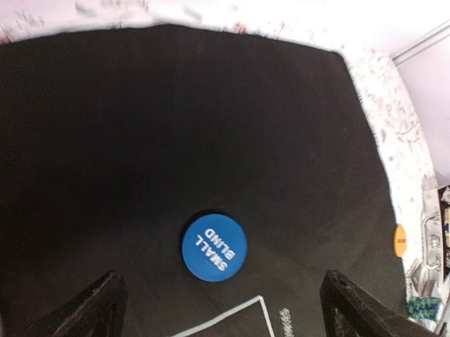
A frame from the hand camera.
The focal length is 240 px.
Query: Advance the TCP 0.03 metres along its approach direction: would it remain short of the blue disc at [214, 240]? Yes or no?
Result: yes
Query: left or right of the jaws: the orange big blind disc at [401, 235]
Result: right
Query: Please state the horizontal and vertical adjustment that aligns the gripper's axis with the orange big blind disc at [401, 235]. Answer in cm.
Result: right 27.0 centimetres / down 13.0 centimetres
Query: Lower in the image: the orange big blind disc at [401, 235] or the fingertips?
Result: the fingertips
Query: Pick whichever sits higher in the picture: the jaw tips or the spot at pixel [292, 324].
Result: the jaw tips
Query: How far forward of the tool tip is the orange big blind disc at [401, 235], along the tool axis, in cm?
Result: about 14.8 centimetres
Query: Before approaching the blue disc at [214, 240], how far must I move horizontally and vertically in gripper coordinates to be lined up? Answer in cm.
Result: left 0.6 centimetres / down 3.1 centimetres
